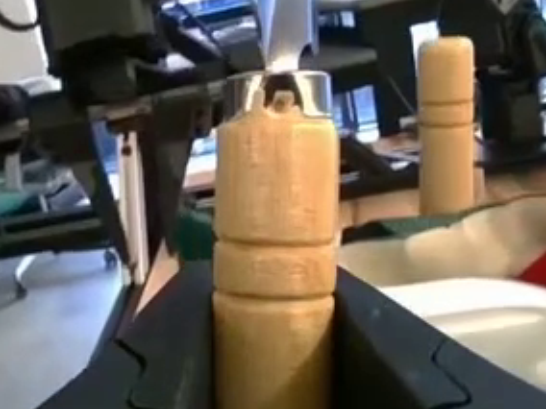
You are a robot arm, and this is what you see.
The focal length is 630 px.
Operator: Distance of the wooden handle from the lens? Report lengths in centimeters. Just the number.
Robot: 20.2
Operator: What's the distance from my viewpoint to the wooden-handled trowel? Report lengths in centimeters. Just the number.
Robot: 8.4
Operator: Please tell me how long the wooden handle is. Report lengths in centimeters. Just the number.
Robot: 5.7
Operator: Planning a pinch grasp: is the wooden handle narrower than the 4 centimetres finger gap?
Robot: yes
